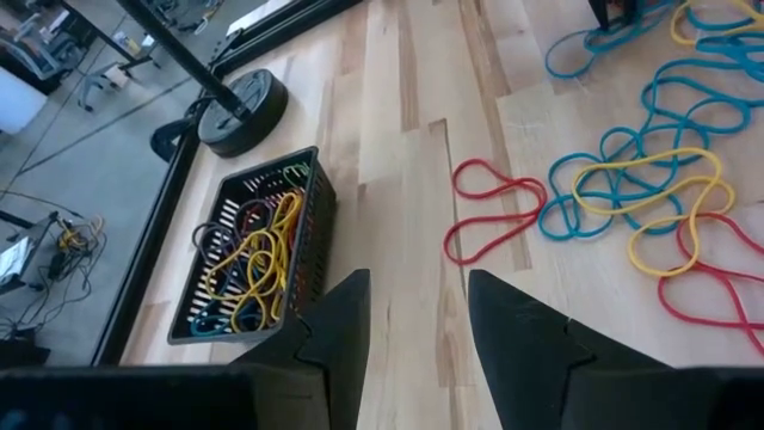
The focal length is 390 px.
From fingertips to the black slotted bin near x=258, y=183, what's the distance? Use a full sentence.
Answer: The Euclidean distance from the gripper fingertips to the black slotted bin is 278 mm.
